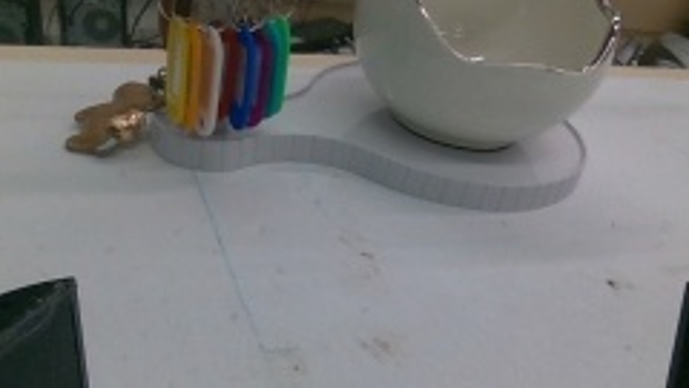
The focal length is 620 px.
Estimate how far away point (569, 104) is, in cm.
30.4
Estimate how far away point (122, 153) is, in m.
0.304
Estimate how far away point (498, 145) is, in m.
0.325
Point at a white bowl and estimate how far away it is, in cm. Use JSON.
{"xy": [489, 21], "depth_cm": 37.3}
